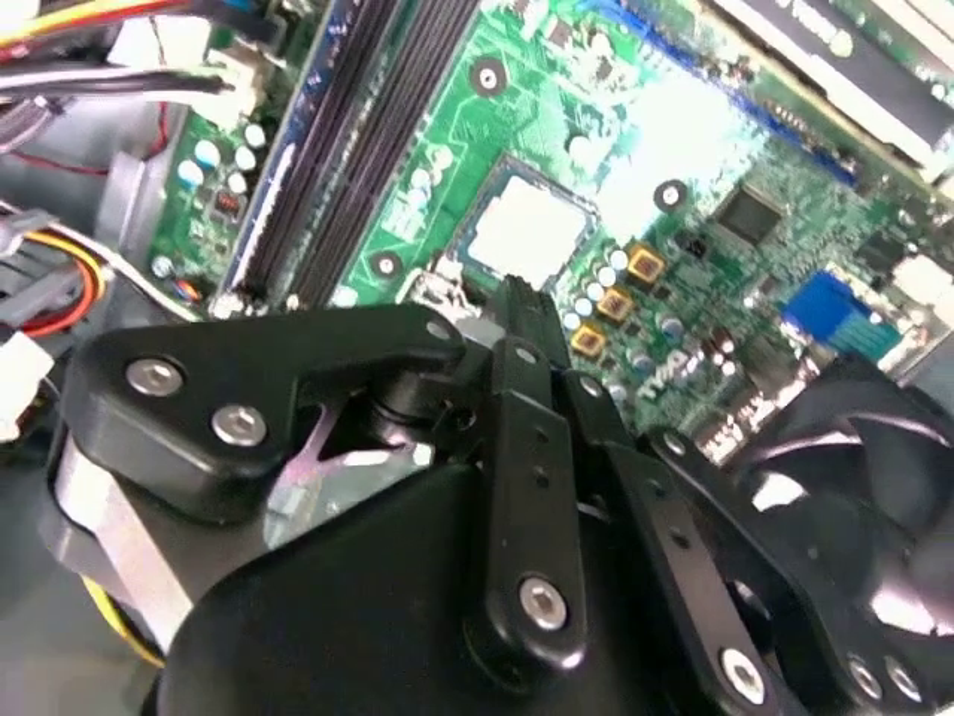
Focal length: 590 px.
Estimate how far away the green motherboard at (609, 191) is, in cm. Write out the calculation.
Real size ≈ 18.5 cm
Edges: (424, 116), (909, 313)
Apparent size = sqrt((909 - 424)^2 + (313 - 116)^2) = 523 px
Depth = focal length * real size / apparent size = 590 * 18.5 / 523 = 20.9 cm
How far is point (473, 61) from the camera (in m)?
0.187
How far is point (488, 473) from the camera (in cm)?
8.3
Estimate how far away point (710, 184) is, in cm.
20.7
